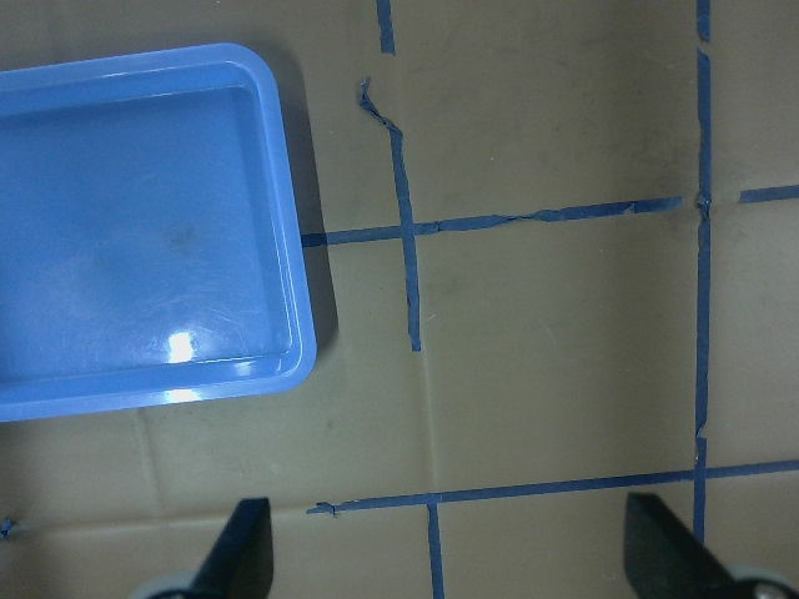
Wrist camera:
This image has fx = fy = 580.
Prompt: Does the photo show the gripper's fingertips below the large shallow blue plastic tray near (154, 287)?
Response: Yes.

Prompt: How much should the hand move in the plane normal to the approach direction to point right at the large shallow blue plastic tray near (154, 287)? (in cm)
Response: Aligning the claw with the large shallow blue plastic tray near (154, 287) in the end effector's frame takes 21.7 cm to the left and 3.2 cm up.

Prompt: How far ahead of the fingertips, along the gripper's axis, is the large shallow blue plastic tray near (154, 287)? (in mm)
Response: Around 322 mm to go.

